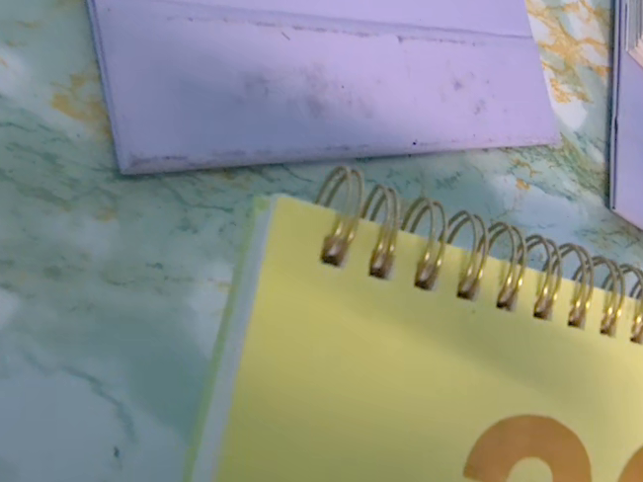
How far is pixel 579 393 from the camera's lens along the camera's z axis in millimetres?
129

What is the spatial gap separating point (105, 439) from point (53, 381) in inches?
0.61

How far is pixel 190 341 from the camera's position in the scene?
16.8cm

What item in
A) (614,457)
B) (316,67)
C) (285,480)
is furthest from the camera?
(316,67)

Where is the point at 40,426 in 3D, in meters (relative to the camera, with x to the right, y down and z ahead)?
(-0.054, 0.035, 0.152)

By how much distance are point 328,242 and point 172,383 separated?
6.8 cm

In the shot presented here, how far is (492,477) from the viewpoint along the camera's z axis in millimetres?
121

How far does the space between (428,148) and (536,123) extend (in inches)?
2.19

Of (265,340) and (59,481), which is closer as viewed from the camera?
(265,340)

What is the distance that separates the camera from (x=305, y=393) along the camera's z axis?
0.11 m

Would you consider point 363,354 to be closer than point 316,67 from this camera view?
Yes

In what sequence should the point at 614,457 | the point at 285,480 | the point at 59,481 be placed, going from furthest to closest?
the point at 59,481 → the point at 614,457 → the point at 285,480

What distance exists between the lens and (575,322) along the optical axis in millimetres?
132

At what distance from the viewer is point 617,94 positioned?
265 millimetres

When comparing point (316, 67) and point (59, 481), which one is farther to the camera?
point (316, 67)

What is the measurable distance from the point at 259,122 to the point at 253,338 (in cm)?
8.8

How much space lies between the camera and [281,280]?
0.11 meters

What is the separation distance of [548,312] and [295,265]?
53mm

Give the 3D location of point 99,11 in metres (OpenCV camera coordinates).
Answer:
(-0.051, -0.052, 0.174)

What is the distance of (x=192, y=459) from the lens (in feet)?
0.36

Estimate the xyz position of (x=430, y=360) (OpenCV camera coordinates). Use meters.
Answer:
(0.021, 0.020, 0.118)

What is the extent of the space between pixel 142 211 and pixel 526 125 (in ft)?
0.45

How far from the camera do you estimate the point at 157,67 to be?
0.18m
